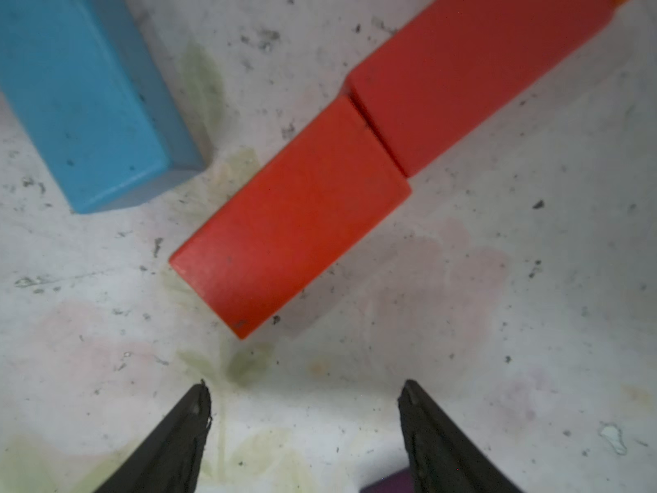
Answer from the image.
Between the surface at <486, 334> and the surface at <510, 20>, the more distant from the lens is the surface at <486, 334>.
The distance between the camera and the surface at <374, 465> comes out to 12 cm.
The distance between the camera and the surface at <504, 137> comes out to 10 cm.
